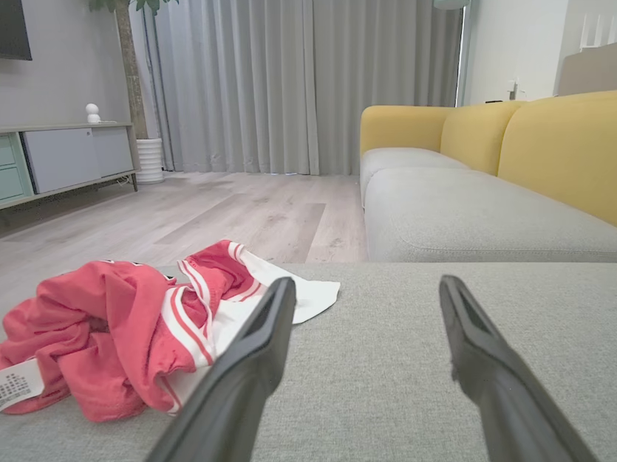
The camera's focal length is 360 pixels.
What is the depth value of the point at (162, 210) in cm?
237
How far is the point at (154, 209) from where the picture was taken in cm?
241
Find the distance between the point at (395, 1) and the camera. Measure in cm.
333
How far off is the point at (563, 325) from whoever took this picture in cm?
30
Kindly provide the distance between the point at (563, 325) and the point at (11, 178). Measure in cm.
236
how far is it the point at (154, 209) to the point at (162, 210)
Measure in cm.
7
